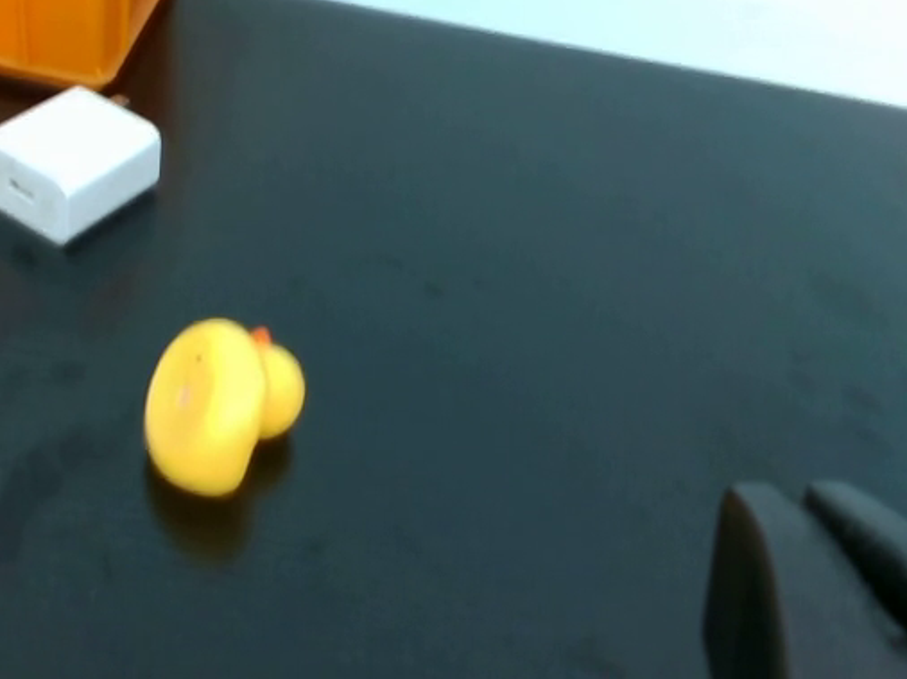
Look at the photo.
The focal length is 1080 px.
Input: Quick check: width of the duck?
[A] 5.8 cm [B] 1.3 cm [C] 2.8 cm [D] 0.6 cm
Output: [A]
Input: Work out how far the charger @ (63, 160) is from the duck @ (217, 402).
[A] 6.8 cm [B] 3.4 cm [C] 13.7 cm [D] 27.5 cm
Output: [C]
Input: I'd like the distance from the camera to the duck.
[A] 21.3 cm [B] 32.8 cm [C] 50.4 cm
Output: [B]
